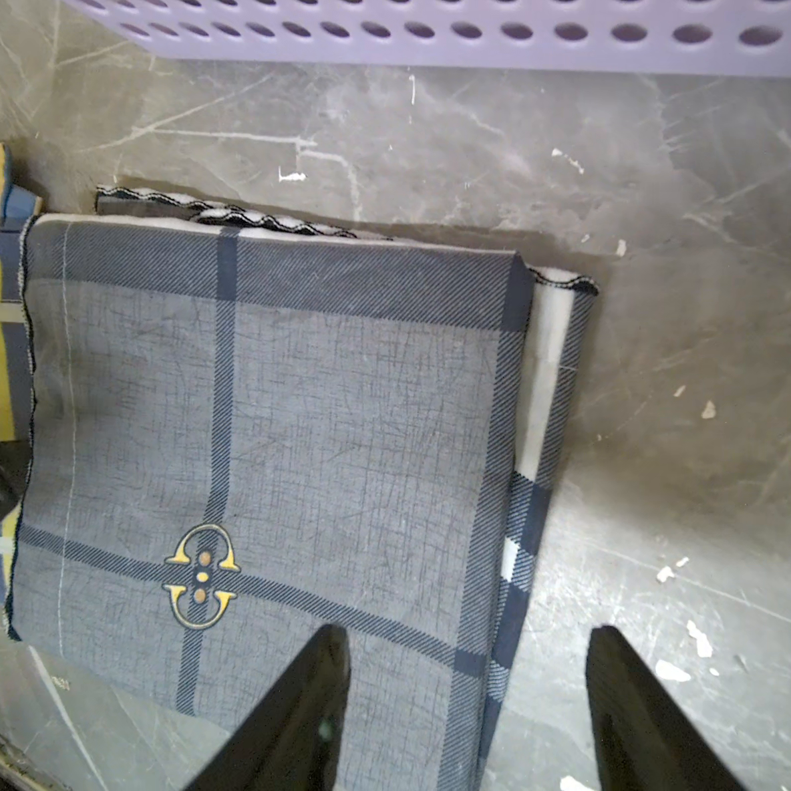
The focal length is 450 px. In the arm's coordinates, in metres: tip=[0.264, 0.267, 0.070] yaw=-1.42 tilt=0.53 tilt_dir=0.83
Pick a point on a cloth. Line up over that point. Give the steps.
Cloth: pixel (274, 383)
Going straight down, the gripper lands at: (519, 546)
Error right in the picture: about -0.092 m
Error up in the picture: about 0.048 m
Picture right, in the arm's axes = (cos(yaw), sin(yaw)) = (cos(-1.42), sin(-1.42)) = (0.150, -0.989)
Picture up, in the arm's axes = (-sin(yaw), cos(yaw)) = (0.989, 0.150)
Move = error right * picture right + error up * picture up = -0.092 * (0.150, -0.989) + 0.048 * (0.989, 0.150) = (0.034, 0.098) m
New position = tip + move = (0.264, 0.267) + (0.034, 0.098) = (0.298, 0.365) m
Distance to move = sqrt(0.034^2 + 0.098^2) = 0.104 m
Lined up to begin with (within 0.02 m)? 0.104 >= 0.02, so no
